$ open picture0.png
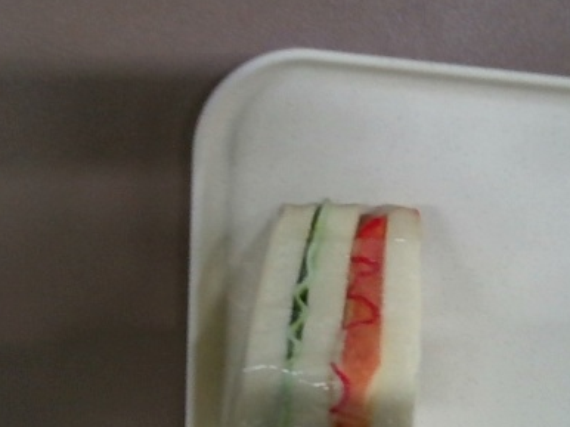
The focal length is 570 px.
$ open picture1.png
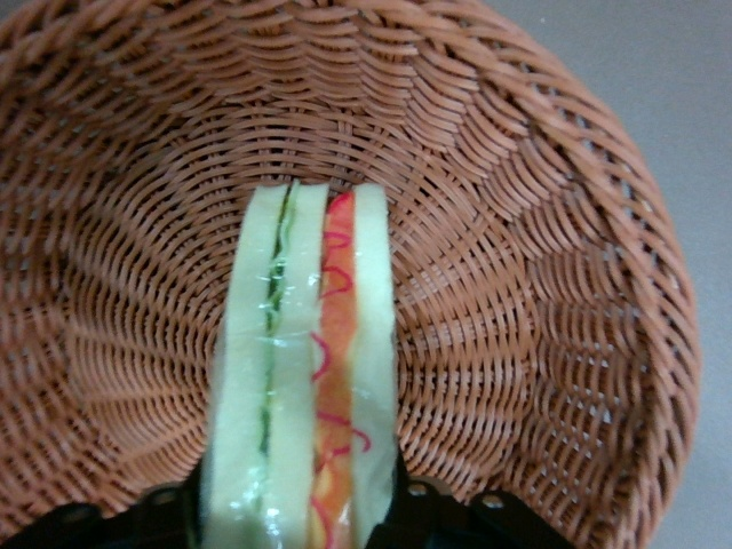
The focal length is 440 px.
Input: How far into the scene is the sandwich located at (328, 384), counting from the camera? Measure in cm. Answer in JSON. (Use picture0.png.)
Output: {"value_cm": 13.8}
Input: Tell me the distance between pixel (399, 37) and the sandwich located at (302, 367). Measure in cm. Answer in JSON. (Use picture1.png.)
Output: {"value_cm": 10.1}
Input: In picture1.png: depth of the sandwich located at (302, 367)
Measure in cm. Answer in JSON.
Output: {"value_cm": 12.2}
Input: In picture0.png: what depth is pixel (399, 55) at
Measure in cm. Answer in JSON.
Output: {"value_cm": 18.7}
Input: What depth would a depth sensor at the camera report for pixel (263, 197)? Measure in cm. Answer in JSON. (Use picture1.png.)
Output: {"value_cm": 14.7}
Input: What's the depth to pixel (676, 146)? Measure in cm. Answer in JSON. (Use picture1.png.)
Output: {"value_cm": 17.6}
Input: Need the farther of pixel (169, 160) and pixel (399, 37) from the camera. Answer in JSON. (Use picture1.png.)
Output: {"value": "pixel (169, 160)"}
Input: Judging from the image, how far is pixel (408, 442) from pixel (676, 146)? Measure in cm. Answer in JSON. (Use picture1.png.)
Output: {"value_cm": 16.8}
